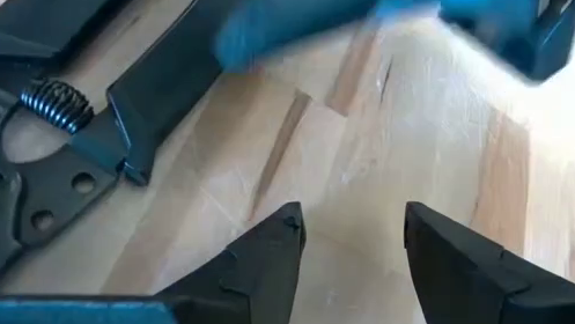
### From where this photo was taken, how far away is the spot at pixel (28, 74)?
Options: 21 mm | 46 mm | 219 mm | 101 mm
101 mm

### which one closer to camera, the spot at pixel (39, 280) or the spot at pixel (264, 204)?
Options: the spot at pixel (39, 280) | the spot at pixel (264, 204)
the spot at pixel (39, 280)

### How far is the spot at pixel (515, 38) from me, looking through this camera?
Options: 95 mm | 171 mm
95 mm

### Give me the range from the camera to the spot at pixel (94, 275).
Options: 95 mm | 54 mm
95 mm

